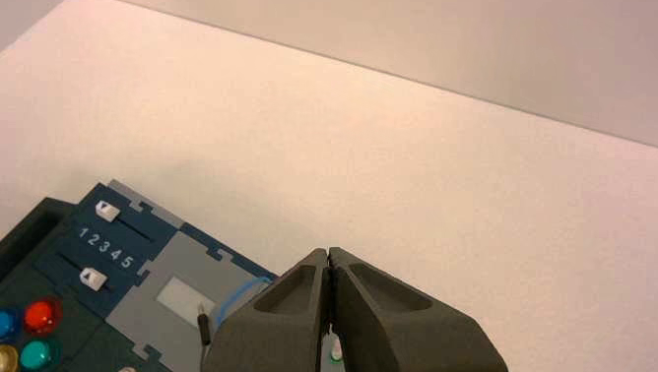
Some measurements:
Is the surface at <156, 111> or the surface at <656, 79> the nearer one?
the surface at <656, 79>
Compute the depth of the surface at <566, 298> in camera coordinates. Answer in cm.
approximately 43.5 cm
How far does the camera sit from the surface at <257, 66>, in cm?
approximately 62.8 cm
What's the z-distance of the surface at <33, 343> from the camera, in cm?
approximately 32.0 cm
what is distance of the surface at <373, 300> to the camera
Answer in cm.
approximately 9.4 cm
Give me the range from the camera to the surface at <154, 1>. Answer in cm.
approximately 69.3 cm
